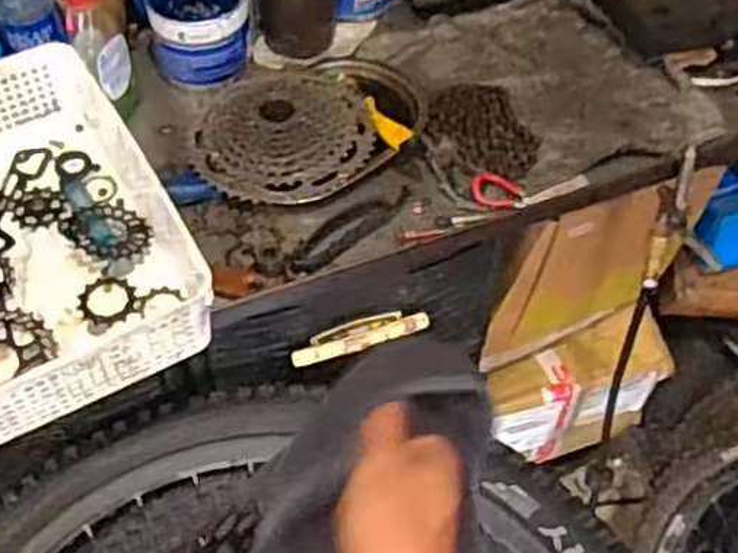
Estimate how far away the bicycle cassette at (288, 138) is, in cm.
86.7
